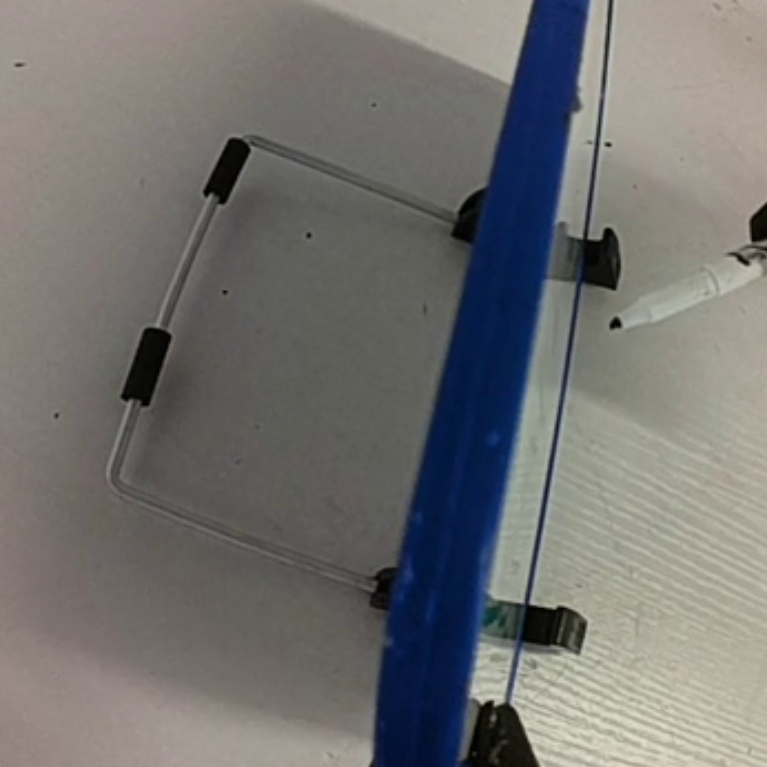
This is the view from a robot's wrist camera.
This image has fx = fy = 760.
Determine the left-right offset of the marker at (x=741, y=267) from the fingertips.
7.8 centimetres to the right.
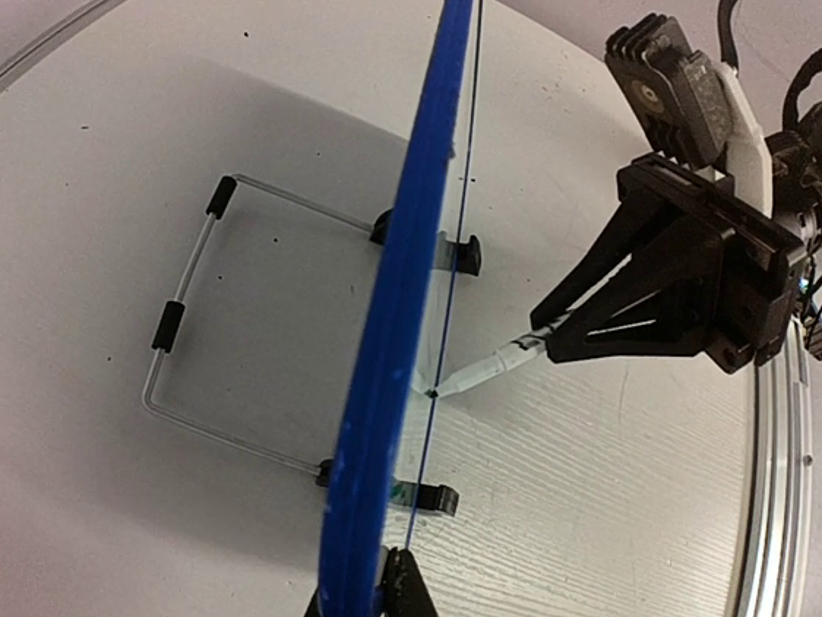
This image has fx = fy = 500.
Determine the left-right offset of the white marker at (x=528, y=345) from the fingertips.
6.1 centimetres to the right.
